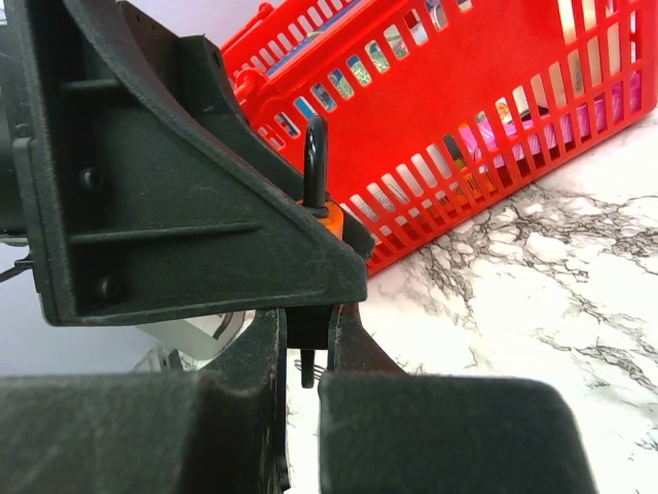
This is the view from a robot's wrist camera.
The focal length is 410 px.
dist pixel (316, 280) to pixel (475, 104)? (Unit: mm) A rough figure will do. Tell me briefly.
Around 264 millimeters, point to point.
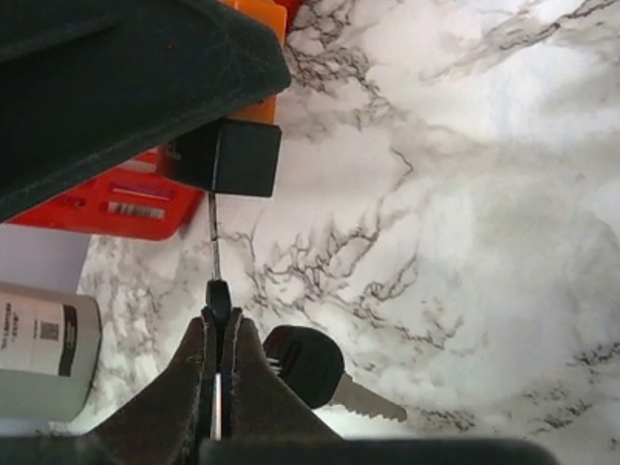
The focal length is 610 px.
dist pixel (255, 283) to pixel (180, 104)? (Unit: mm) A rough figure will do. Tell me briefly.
Around 193 millimeters, point to point.
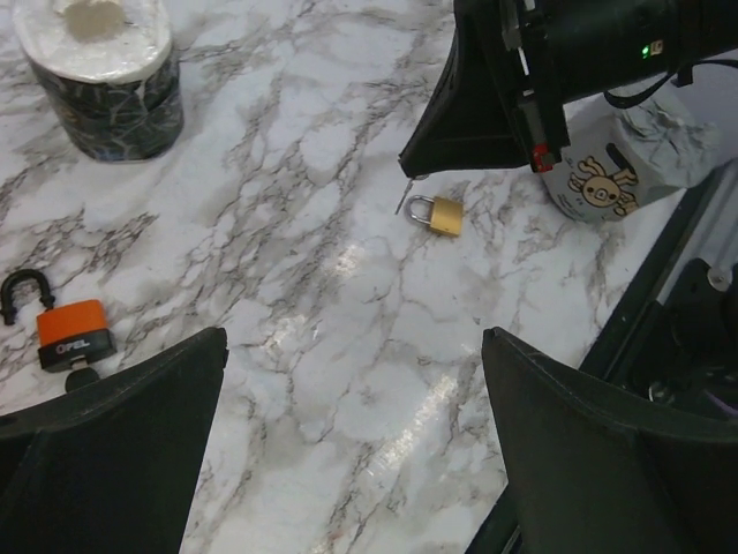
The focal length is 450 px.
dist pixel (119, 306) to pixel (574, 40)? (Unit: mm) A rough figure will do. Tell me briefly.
Around 349 millimeters, point to point.
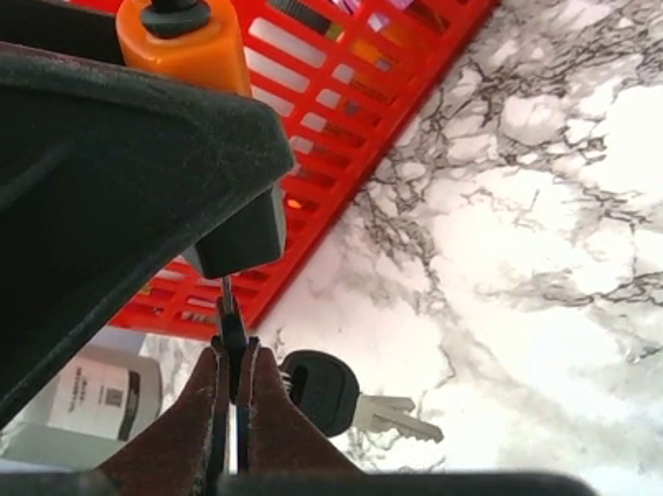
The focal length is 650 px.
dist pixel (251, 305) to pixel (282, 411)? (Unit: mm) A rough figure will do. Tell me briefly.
Around 314 millimeters, point to point.
